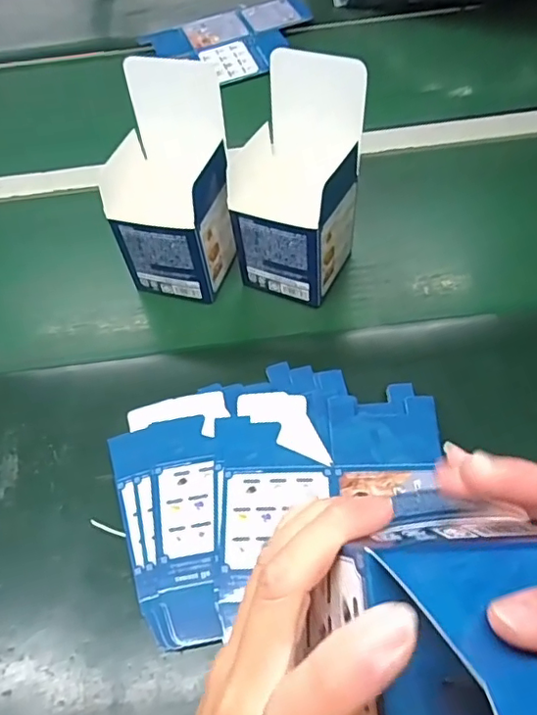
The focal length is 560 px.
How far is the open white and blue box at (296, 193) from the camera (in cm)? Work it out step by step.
Edges: (303, 50), (281, 295)
Actual size ~ 21.1 cm
Size in the image = sqrt((303 - 281)**2 + (295 - 50)**2) = 246 px
Distance from the camera = focal length * actual size / size in the image = 560 * 21.1 / 246 = 48.0 cm
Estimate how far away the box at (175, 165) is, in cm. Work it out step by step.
Edges: (153, 58), (174, 297)
Actual size ~ 21.3 cm
Size in the image = sqrt((174 - 153)**2 + (297 - 58)**2) = 240 px
Distance from the camera = focal length * actual size / size in the image = 560 * 21.3 / 240 = 49.7 cm
